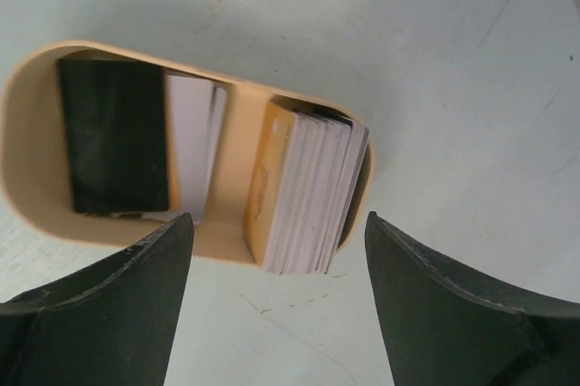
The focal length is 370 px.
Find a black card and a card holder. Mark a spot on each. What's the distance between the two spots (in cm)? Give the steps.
Black card: at (112, 89), depth ≈ 19.4 cm
Card holder: at (33, 149), depth ≈ 19.6 cm
Gap across the image ≈ 5.4 cm
Depth gap = 19.6 - 19.4 = 0.2 cm
Total distance = sqrt(gap across the image^2 + depth gap^2) = sqrt(5.4^2 + 0.2^2) = 5.4 cm
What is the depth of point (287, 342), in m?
0.292
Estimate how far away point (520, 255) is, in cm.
31.2
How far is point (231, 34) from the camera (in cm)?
21.3
